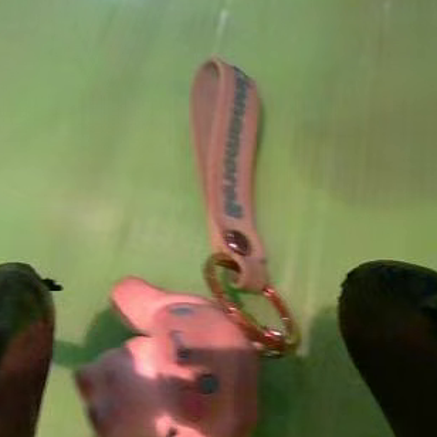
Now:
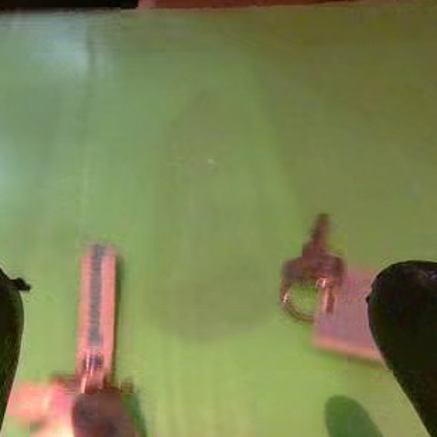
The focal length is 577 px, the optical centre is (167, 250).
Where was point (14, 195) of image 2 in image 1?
out of view
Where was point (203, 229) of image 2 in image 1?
[400, 44]
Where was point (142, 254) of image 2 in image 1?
[301, 69]
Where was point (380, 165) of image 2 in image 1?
out of view
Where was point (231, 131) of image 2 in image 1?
out of view
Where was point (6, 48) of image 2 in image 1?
out of view
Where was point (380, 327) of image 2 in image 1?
on the gripper
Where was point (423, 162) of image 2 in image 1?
out of view
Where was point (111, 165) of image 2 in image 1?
out of view
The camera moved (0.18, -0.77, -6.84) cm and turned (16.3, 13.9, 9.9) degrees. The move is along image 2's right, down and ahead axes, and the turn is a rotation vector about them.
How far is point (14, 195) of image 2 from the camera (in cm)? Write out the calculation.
In image 1: out of view, so can't triangulate
Depth ≈ 30.2 cm
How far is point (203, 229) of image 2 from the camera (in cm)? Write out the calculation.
In image 1: (400, 44)
Lens distortion: small
With the camera's turn undone = (400, 44) rotated by (-16.3, -13.9, -9.9) degrees = (219, 202)
Disparity in y = 202 − 229 = -27 px
Pixels from centre = 202 − 250 = -48 px
Depth = (focal length × move down − pixels from centre × move ahead) ÷ disparity = (577 × (-0.77) − (-48) × (-6.84)) ÷ (-27) = (-444.29 − 328.32) ÷ (-27) = -772.61 ÷ (-27) = 28.6 cm
